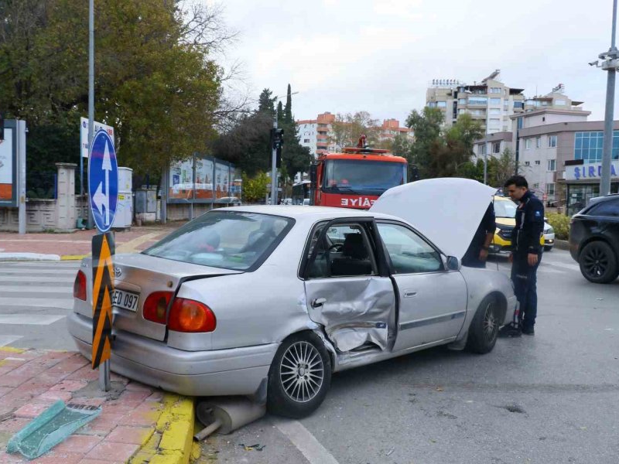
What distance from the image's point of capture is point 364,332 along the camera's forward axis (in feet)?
17.0

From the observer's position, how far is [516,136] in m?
74.6

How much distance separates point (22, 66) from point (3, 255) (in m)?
12.5

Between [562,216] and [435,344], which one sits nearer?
[435,344]

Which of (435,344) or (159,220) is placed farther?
(159,220)

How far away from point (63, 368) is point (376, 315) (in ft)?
8.51

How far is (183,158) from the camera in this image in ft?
93.2

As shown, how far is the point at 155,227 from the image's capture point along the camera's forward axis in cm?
2649

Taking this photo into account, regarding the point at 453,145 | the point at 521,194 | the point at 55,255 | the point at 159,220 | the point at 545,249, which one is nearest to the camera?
the point at 521,194

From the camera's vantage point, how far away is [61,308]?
828 centimetres

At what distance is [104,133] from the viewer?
188 inches

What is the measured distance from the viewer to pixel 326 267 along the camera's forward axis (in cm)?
501

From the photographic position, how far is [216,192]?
128 feet

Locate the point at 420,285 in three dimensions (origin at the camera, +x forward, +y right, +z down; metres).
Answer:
(5.62, 1.01, 0.49)

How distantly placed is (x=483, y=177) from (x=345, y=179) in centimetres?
5449

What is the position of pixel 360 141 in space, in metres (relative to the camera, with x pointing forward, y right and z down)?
(18.03, 1.50, -2.62)

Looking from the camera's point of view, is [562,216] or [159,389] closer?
[159,389]

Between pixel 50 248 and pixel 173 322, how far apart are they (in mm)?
13466

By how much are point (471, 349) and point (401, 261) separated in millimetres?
1493

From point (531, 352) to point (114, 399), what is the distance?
4.49 meters

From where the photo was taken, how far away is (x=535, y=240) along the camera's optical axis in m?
7.26

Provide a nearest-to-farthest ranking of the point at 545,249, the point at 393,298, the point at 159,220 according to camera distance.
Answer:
the point at 393,298, the point at 545,249, the point at 159,220

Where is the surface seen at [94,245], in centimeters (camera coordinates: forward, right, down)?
(435, -151, 10)
